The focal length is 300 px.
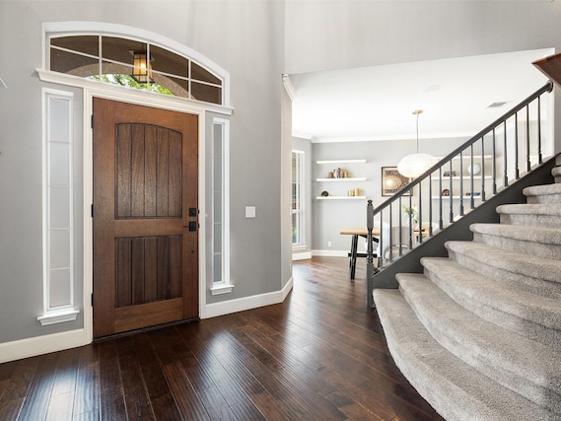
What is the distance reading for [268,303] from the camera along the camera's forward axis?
3562 mm

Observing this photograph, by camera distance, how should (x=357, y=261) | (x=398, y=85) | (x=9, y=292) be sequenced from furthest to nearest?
(x=357, y=261), (x=398, y=85), (x=9, y=292)

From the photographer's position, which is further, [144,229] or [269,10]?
[269,10]

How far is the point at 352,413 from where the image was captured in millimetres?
1631

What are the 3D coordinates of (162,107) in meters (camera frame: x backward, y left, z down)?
(-2.90, 1.14, -0.99)

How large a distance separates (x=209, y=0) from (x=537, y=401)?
401 cm

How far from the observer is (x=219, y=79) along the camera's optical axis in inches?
131

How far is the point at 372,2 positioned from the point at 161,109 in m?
2.91

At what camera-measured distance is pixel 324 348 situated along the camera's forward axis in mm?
2431

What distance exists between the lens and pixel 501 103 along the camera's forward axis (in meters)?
4.96

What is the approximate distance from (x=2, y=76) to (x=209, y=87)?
1.67 m

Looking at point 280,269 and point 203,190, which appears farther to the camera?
point 280,269

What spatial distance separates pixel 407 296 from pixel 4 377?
3094 millimetres

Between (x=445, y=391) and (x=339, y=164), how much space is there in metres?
6.30

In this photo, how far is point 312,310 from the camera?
11.0 feet

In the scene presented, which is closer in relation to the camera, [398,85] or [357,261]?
[398,85]

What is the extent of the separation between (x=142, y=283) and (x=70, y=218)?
2.69 feet

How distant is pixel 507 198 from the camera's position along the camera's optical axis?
311cm

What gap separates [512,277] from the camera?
1.90 m

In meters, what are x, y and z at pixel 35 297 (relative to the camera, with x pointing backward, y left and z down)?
(-2.34, 1.89, 0.67)

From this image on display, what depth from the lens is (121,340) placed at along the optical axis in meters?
2.61

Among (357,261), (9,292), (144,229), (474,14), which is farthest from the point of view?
(357,261)

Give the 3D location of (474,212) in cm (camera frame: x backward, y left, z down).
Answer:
(-311, -205, 2)
